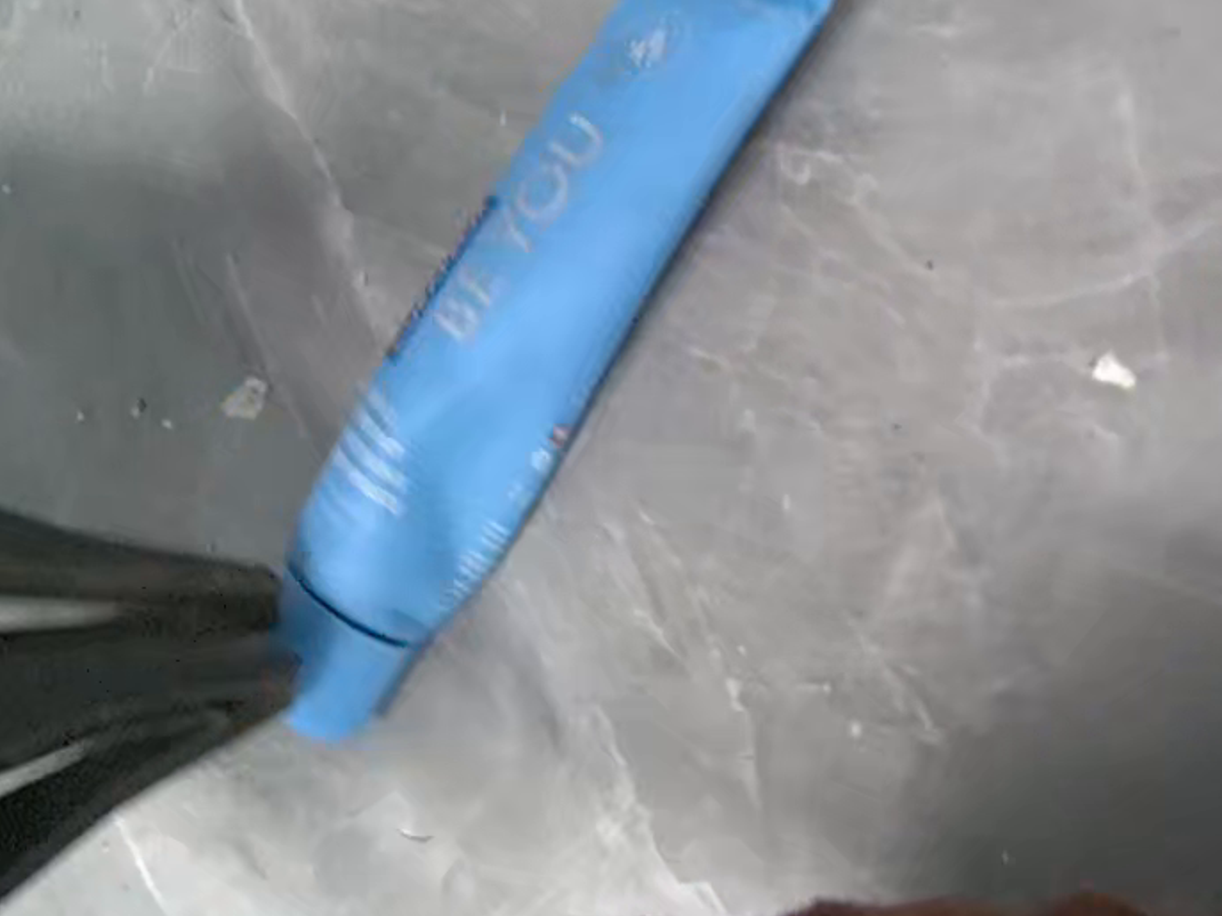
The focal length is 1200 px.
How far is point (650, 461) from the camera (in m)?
0.208
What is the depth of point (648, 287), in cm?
20.8
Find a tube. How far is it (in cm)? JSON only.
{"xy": [475, 402], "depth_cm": 20.7}
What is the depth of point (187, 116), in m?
0.289
